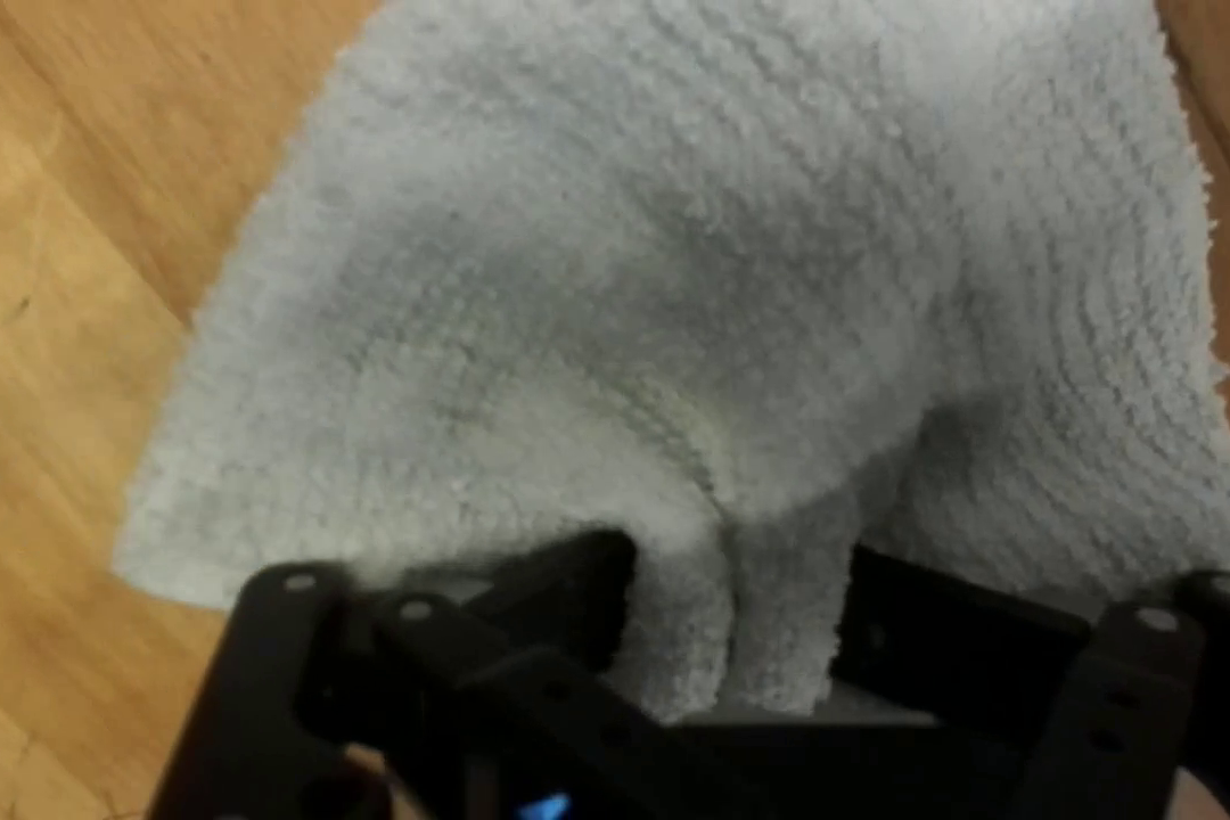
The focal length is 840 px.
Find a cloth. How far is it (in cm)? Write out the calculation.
Location: (719, 277)
Edge pixels: (185, 359), (1214, 359)
Size in the image = 1214 - 185 = 1029 px
Physical size ≈ 15.8 cm
Distance = focal length * physical size / size in the image = 840 * 15.8 / 1029 = 12.9 cm
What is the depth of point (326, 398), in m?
0.131
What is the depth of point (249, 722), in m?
0.092
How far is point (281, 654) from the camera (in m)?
0.104
